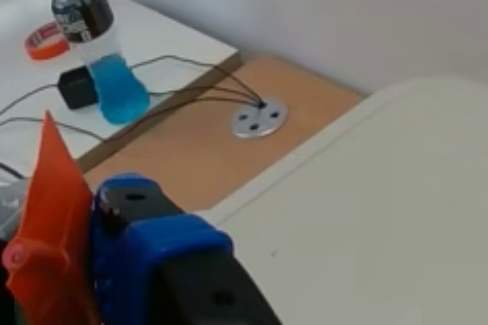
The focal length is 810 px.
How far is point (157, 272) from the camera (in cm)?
10.1
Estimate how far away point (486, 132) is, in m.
0.54
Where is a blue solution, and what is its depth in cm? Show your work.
Location: (124, 99)
Edges: (103, 59), (133, 119)
Span in the image = √((133 − 103)² + (119 − 59)²) = 67 px
Actual span ≈ 9.2 cm
Depth = focal length × actual span ÷ span in the image = 810 × 9.2 ÷ 67 = 111.2 cm
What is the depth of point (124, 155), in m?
1.04
